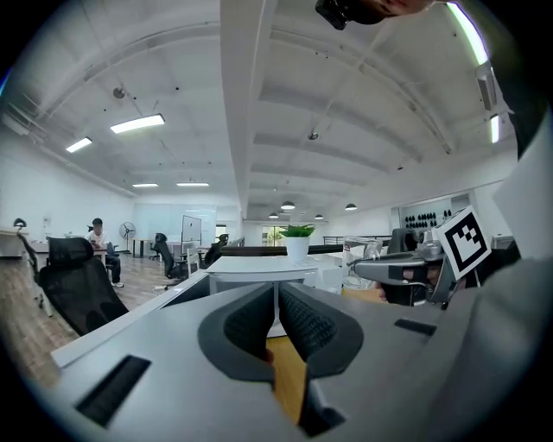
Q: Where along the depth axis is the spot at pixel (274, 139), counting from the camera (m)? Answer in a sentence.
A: The camera is separated from the spot at pixel (274, 139) by 3.632 metres.
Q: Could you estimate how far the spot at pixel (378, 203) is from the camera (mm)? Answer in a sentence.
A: The distance from the camera to the spot at pixel (378, 203) is 5903 millimetres.
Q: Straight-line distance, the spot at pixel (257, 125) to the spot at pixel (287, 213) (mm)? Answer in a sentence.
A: The actual distance between the spot at pixel (257, 125) and the spot at pixel (287, 213) is close to 5507 millimetres.
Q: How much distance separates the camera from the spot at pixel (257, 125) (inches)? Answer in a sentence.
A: The camera sees the spot at pixel (257, 125) at a depth of 119.6 inches.
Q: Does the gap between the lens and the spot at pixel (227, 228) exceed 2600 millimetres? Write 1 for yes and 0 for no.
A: 1
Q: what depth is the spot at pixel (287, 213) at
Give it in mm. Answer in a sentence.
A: The camera sees the spot at pixel (287, 213) at a depth of 7973 millimetres.
